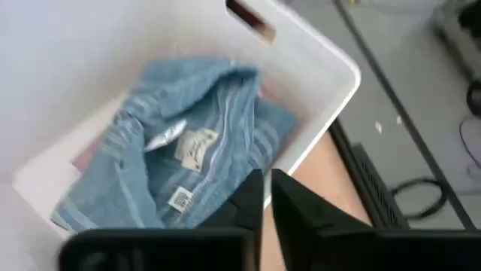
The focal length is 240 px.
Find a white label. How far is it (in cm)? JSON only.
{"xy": [196, 141], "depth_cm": 27.8}
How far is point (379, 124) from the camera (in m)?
1.59
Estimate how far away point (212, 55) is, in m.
0.36
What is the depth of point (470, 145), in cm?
163.3
